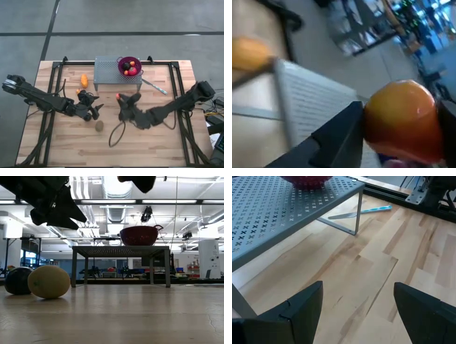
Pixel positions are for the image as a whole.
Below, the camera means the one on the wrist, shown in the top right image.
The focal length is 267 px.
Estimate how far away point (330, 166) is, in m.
0.060
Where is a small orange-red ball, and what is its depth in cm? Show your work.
Location: (400, 119)
Opposite edges: (399, 81), (405, 158)
Apparent size = sqrt((405 - 399)^2 + (158 - 81)^2) = 77 px
Real size: about 2.9 cm
Depth = focal length * real size / apparent size = 267 * 2.9 / 77 = 10.1 cm
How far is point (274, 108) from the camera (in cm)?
49.2
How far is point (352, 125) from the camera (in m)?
0.083
